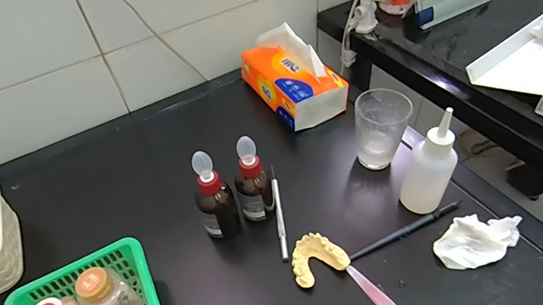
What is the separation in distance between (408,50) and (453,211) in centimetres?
28.4

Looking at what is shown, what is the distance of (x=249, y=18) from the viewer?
0.70m

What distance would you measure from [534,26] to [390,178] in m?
0.32

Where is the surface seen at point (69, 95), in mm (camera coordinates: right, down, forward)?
(-468, -131, 854)

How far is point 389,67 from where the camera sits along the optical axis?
609 mm

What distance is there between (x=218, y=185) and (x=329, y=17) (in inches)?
18.23

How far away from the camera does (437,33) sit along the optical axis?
641 mm

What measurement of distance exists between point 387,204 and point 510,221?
14.1 cm

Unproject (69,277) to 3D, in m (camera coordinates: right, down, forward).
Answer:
(-0.215, 0.133, 0.392)

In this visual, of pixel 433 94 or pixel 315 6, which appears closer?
pixel 433 94

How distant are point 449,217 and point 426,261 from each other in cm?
6.8

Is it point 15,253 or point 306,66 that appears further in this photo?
point 306,66

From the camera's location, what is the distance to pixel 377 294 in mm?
240

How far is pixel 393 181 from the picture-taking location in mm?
514

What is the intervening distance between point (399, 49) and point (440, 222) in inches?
11.99

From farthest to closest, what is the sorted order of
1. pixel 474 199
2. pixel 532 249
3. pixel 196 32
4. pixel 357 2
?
pixel 196 32 → pixel 357 2 → pixel 474 199 → pixel 532 249

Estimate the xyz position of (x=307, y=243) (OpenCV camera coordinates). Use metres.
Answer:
(0.041, 0.104, 0.419)

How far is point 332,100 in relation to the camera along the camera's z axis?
558 mm

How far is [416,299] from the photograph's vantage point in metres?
0.39

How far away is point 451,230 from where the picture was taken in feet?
1.38

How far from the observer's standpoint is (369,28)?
64.3 cm

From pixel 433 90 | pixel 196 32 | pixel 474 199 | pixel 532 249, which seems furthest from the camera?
pixel 196 32

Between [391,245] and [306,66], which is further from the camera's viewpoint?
[306,66]
